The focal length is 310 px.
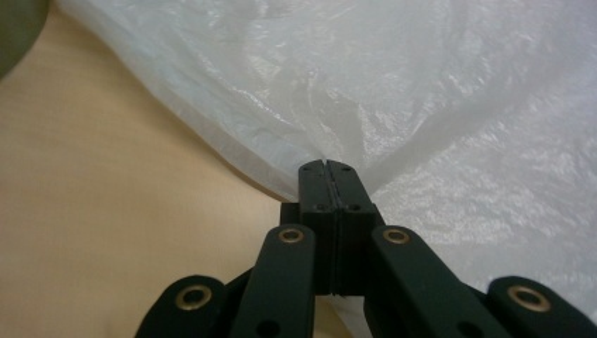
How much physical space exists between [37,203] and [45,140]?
3.1 cm

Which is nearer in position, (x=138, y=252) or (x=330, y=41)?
(x=138, y=252)

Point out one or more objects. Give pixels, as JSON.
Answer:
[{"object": "thin film", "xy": [423, 85]}]

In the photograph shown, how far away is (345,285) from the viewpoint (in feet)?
0.263

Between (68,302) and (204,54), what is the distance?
0.115 meters

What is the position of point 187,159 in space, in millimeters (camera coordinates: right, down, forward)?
(-46, -4, 127)

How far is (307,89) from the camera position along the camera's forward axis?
138 millimetres

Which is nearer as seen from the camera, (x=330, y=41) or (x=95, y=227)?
(x=95, y=227)

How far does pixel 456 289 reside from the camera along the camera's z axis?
0.055 meters

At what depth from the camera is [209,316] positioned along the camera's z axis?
0.168 ft

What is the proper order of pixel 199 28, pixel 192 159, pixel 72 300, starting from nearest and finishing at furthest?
pixel 72 300 → pixel 192 159 → pixel 199 28

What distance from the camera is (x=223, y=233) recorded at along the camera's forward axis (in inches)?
4.39

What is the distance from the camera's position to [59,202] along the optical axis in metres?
0.119

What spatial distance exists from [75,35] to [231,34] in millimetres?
86

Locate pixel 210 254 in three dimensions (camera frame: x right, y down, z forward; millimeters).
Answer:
(-31, 30, 108)

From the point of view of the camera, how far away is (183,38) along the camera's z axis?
154 millimetres

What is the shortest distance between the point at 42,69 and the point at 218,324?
0.562ft

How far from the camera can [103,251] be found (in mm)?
109
